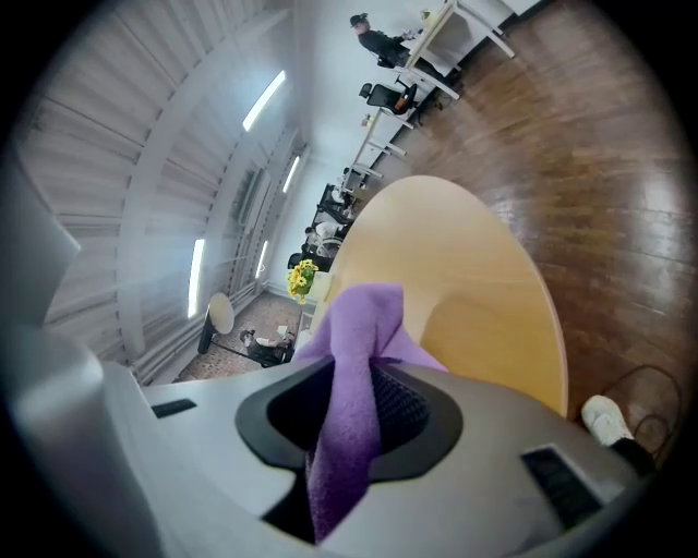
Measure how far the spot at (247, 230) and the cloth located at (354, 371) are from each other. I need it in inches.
Just about 178.3 in.
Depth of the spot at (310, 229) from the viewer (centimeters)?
297.5 cm or so.
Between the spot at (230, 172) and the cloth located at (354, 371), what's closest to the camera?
The cloth located at (354, 371), I think.
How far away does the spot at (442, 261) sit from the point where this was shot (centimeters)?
Around 14.7 cm.
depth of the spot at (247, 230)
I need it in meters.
3.642 m from the camera.
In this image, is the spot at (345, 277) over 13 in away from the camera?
yep
